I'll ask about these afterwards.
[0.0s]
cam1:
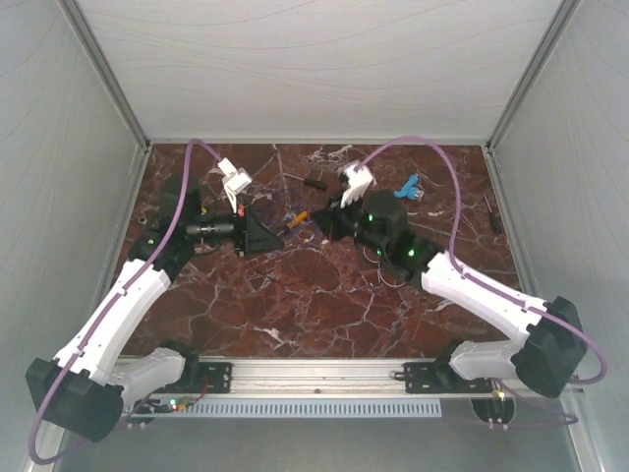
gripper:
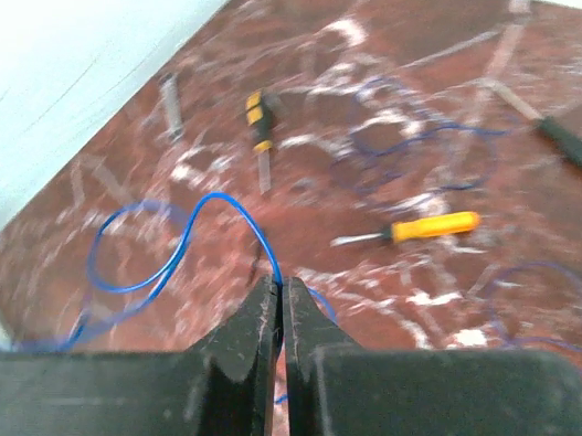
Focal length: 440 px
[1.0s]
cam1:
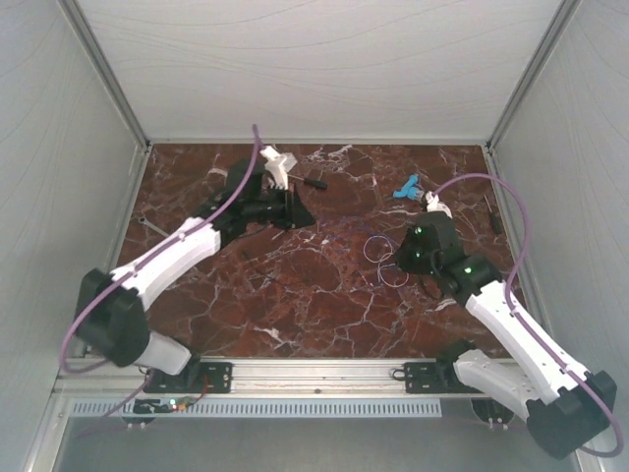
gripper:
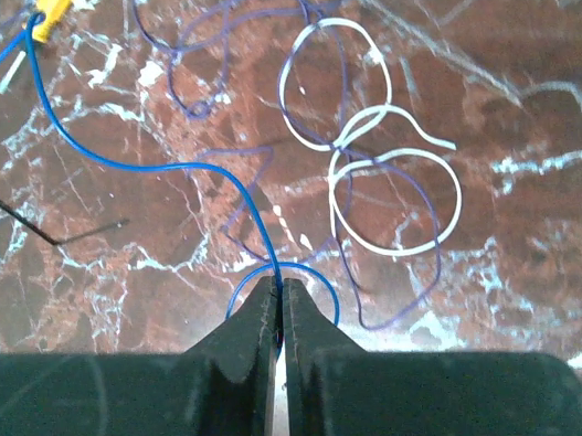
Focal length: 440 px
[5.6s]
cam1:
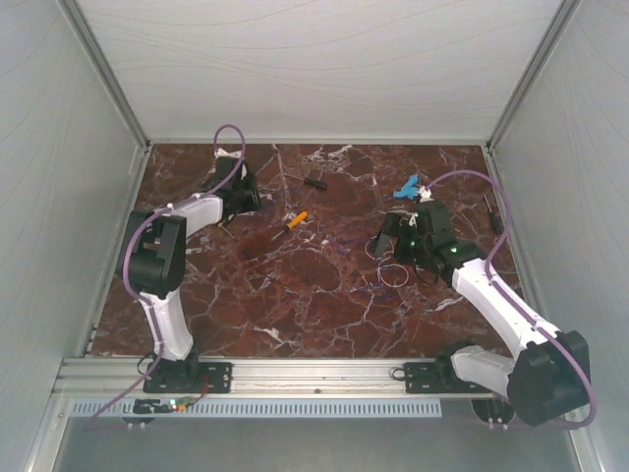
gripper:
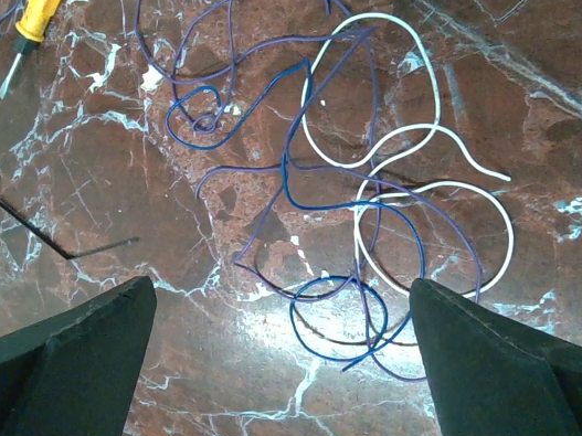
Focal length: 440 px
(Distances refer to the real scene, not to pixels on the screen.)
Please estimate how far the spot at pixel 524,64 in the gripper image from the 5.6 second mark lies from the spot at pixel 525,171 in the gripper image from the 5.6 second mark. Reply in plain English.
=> approx 5.0 centimetres
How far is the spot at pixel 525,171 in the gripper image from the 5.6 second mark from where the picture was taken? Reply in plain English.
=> 21.1 centimetres, roughly.
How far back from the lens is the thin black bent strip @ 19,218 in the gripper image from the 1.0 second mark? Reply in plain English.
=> About 39.1 centimetres from the camera.
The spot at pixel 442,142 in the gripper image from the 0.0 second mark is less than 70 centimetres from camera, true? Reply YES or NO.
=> YES
